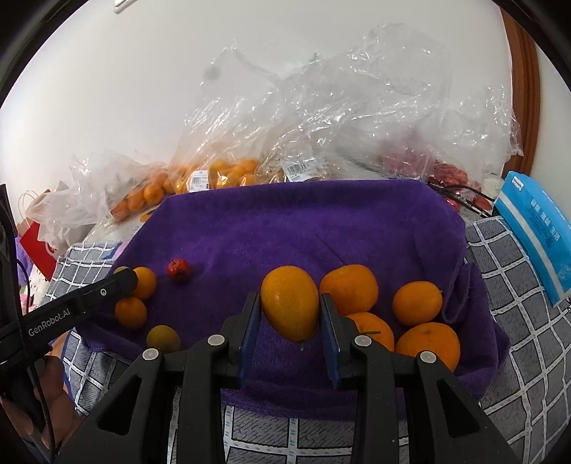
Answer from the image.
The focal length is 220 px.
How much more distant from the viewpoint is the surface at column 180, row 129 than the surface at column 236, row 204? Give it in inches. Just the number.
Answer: 3.6
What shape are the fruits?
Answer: round
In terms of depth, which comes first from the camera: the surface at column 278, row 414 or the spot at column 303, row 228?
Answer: surface at column 278, row 414
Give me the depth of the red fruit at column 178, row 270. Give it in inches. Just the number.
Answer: 7.3
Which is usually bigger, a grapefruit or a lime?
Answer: a grapefruit
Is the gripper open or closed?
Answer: It is closed around an orange fruit.
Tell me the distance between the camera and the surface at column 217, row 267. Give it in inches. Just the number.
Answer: 8.0
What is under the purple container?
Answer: a checked cloth
